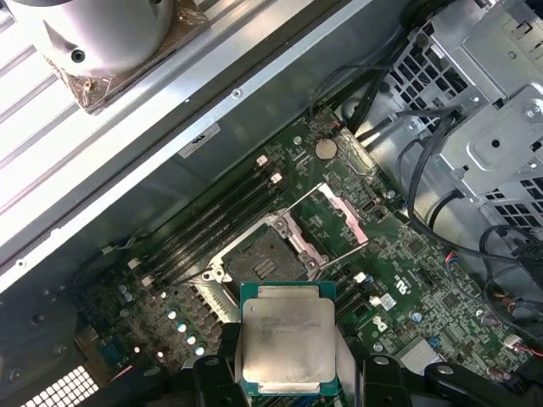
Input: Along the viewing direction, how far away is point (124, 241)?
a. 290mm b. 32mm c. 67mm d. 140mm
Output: a. 290mm
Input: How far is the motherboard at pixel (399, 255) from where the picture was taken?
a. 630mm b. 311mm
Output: b. 311mm
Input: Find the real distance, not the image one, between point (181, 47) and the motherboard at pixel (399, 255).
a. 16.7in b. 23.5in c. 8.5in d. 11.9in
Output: d. 11.9in
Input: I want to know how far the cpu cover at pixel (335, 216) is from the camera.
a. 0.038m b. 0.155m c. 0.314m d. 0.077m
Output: c. 0.314m
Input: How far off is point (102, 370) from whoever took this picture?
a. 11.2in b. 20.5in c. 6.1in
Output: a. 11.2in
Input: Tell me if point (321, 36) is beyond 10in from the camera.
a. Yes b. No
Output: b. No
